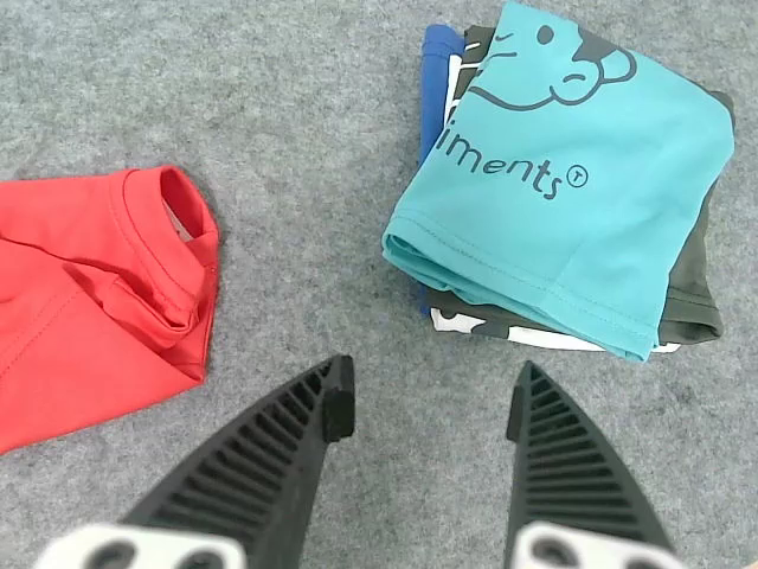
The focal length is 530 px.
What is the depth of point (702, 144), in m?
0.281
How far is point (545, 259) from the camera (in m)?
0.260
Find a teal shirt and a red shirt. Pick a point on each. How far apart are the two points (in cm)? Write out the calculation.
Teal shirt: at (551, 206), depth ≈ 27.0 cm
Red shirt: at (109, 257), depth ≈ 26.2 cm
Difference across the image ≈ 22.0 cm
Depth difference = 27.0 − 26.2 = 0.8 cm
Straight-line distance = √(difference across the image² + depth difference²) = √(22.0² + 0.8²) = 22.0 cm
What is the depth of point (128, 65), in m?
0.307
